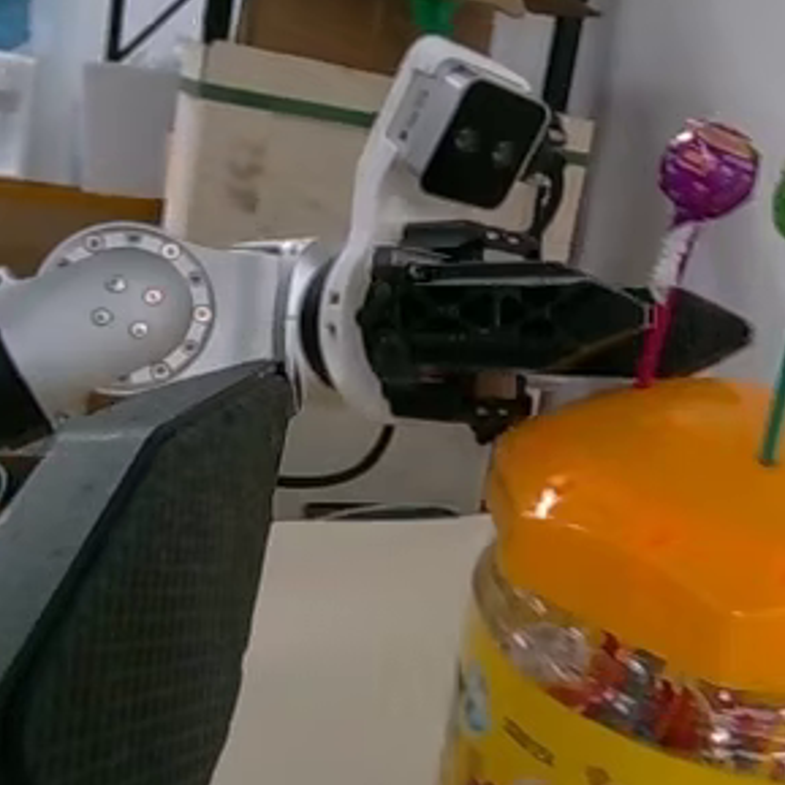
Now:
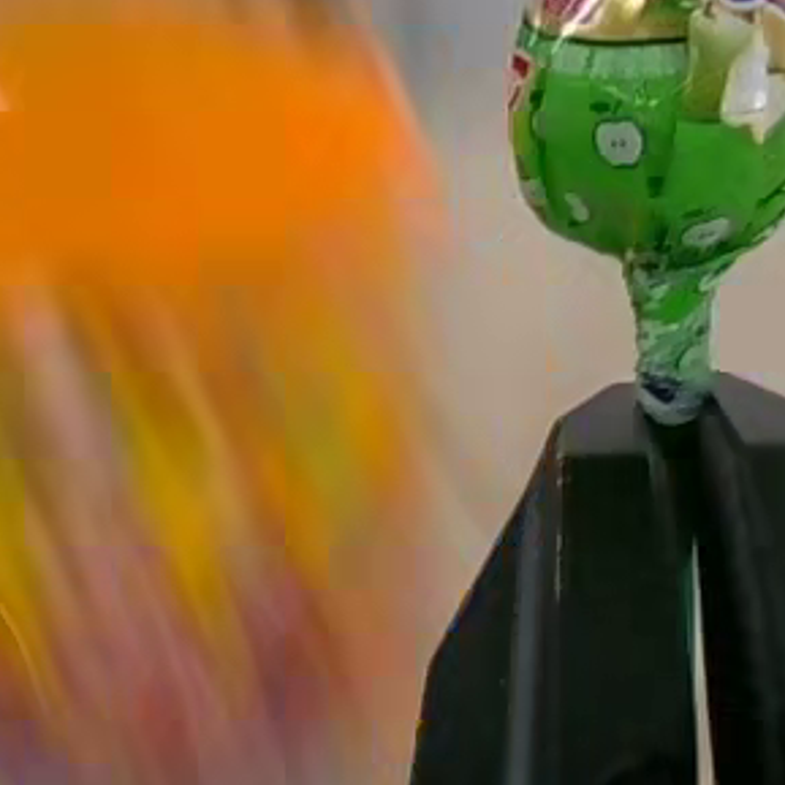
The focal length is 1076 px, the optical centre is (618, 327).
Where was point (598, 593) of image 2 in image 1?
on the gripper
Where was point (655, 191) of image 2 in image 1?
moved
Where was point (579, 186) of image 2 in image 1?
moved
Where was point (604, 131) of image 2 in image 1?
moved
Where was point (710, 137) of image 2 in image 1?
moved
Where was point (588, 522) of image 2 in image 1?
on the gripper
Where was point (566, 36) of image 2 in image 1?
moved
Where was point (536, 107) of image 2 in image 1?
moved
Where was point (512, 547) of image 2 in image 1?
on the gripper
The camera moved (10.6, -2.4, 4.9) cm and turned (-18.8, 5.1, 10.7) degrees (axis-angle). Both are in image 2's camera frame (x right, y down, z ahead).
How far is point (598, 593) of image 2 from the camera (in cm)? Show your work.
Same point in image 1: it moves with the camera, so can't triangulate
Depth ≈ 6.7 cm
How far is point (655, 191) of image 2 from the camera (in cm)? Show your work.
Same point in image 1: it moved, so can't triangulate
Depth ≈ 7.8 cm
